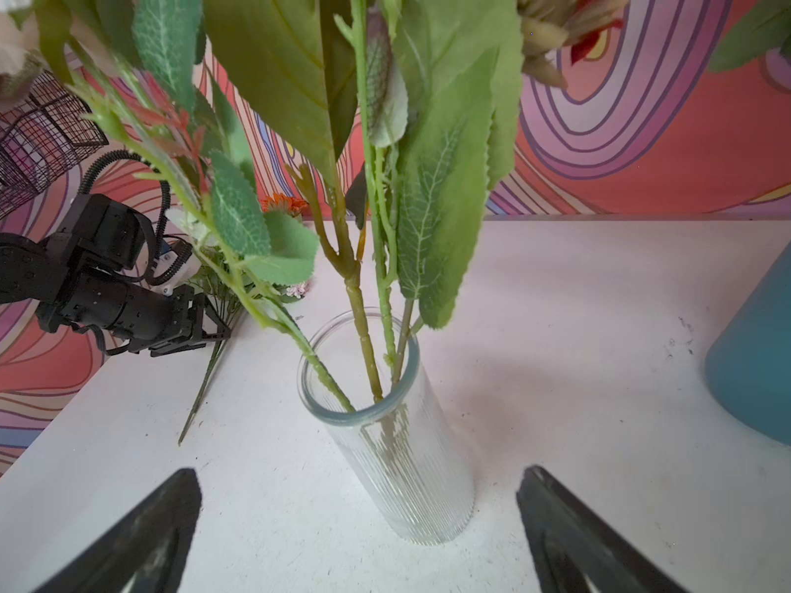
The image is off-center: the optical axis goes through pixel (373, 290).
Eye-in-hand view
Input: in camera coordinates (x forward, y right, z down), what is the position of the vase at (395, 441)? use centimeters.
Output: 17.3, 1.9, 7.1
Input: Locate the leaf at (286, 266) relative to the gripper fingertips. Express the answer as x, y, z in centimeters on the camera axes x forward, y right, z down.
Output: 3.3, -2.6, -6.1
